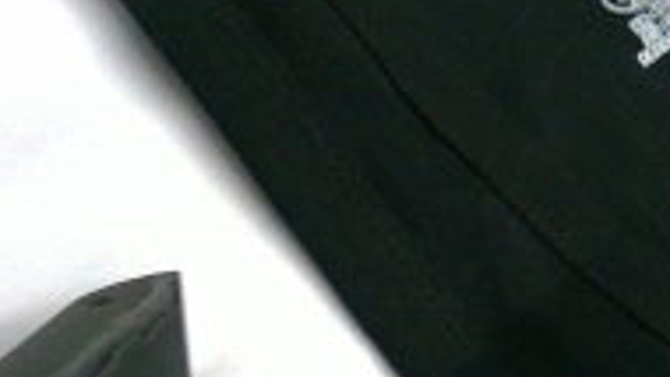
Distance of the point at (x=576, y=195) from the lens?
approximately 14.5cm
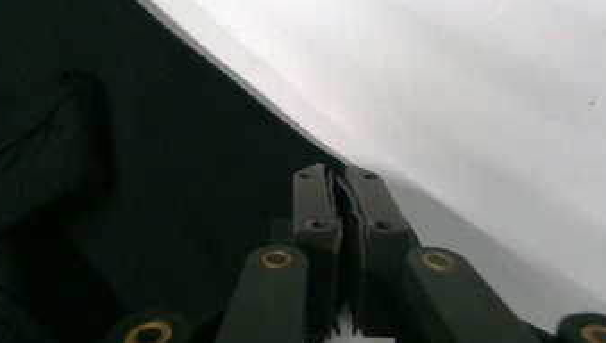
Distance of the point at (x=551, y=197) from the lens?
approximately 10.0cm
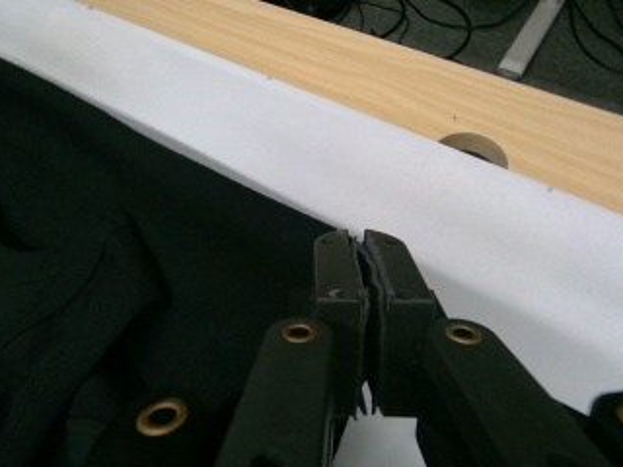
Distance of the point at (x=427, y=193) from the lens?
approximately 24.4cm
